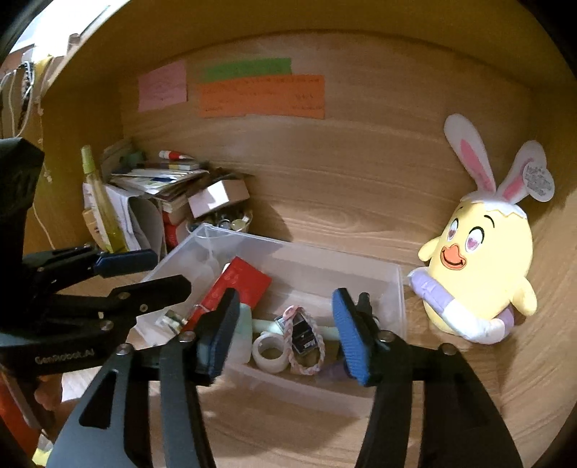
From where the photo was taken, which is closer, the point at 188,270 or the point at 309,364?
the point at 309,364

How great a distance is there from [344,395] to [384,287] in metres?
0.16

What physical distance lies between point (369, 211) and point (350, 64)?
21.9cm

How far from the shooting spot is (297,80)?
0.25m

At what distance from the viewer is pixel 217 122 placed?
32.3 centimetres

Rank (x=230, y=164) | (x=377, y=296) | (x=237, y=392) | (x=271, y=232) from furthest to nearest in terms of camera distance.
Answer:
(x=271, y=232), (x=230, y=164), (x=377, y=296), (x=237, y=392)

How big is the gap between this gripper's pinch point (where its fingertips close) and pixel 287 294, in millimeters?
171

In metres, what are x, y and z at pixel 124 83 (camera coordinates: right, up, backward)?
(-0.369, 0.360, -0.316)

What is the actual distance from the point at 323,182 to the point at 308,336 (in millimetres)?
218

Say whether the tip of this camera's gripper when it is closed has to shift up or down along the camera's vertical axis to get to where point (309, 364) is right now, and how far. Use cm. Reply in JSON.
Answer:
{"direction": "down", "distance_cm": 9.0}

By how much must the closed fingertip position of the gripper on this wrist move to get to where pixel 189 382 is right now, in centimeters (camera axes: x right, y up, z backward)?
(-3.0, -0.7, 7.6)

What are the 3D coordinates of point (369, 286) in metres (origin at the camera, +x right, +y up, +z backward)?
(0.107, -0.060, -0.263)

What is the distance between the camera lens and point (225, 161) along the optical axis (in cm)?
35.7

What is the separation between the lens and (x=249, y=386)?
172mm

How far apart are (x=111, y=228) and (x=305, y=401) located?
1.295 feet

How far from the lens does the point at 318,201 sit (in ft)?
1.13

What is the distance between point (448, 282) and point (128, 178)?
479mm

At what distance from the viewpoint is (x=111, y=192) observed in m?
0.27

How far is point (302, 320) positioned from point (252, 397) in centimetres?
9.8

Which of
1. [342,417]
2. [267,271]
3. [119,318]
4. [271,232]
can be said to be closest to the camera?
[119,318]

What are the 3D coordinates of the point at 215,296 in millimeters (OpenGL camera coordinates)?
(-79, -66, -243)

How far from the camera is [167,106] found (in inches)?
12.98

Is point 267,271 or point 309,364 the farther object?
point 267,271

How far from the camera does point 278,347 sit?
0.21 metres

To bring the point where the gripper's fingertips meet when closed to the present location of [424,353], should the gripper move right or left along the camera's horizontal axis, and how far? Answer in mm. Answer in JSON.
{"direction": "right", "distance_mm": 53}

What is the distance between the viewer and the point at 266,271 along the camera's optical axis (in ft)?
0.98
